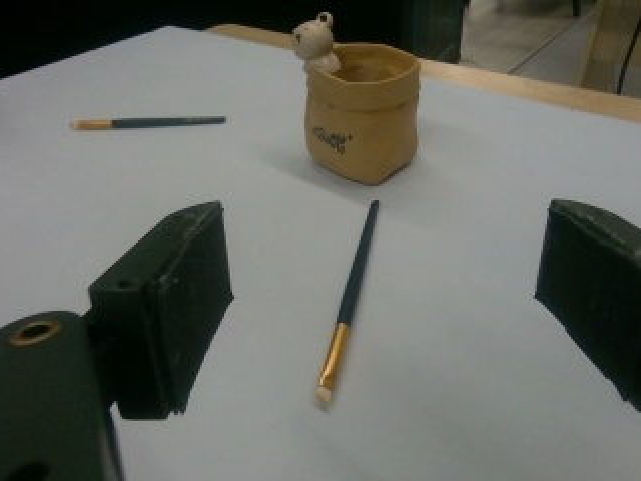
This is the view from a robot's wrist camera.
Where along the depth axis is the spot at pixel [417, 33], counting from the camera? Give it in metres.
roughly 1.676 metres

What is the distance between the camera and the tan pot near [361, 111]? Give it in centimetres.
roughly 27.8 centimetres

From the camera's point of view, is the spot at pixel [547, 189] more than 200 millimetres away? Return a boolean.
true

